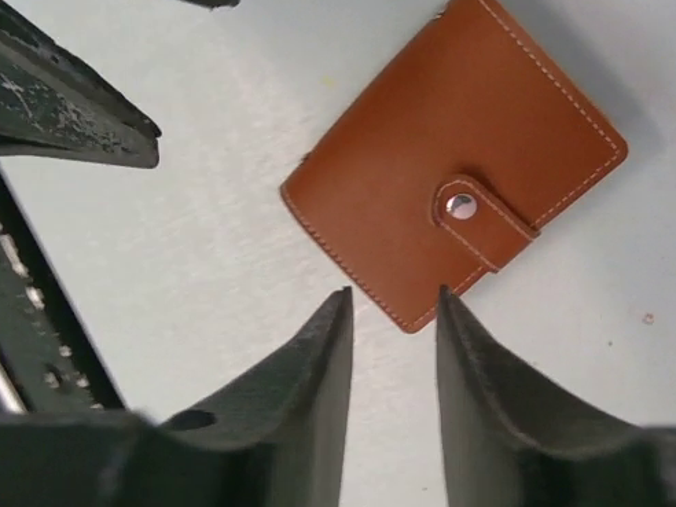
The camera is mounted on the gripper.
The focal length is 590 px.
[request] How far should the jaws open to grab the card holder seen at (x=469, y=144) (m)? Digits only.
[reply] 0.103
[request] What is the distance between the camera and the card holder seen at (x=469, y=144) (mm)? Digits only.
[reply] 200
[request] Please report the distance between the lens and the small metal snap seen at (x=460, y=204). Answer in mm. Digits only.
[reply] 203
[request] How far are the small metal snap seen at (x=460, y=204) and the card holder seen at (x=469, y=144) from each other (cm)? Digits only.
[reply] 2.0
